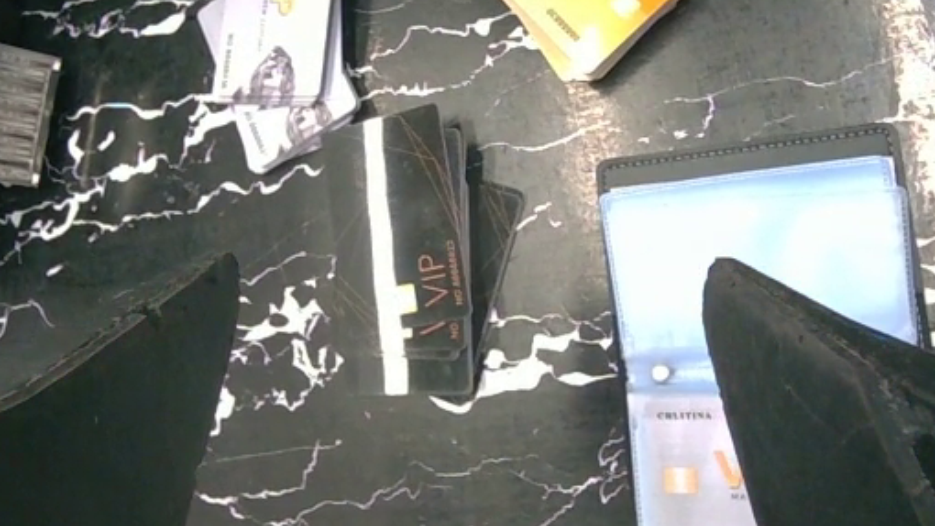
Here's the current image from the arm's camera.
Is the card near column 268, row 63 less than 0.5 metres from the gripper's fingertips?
yes

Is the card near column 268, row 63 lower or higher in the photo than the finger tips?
higher

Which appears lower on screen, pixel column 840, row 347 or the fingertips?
pixel column 840, row 347

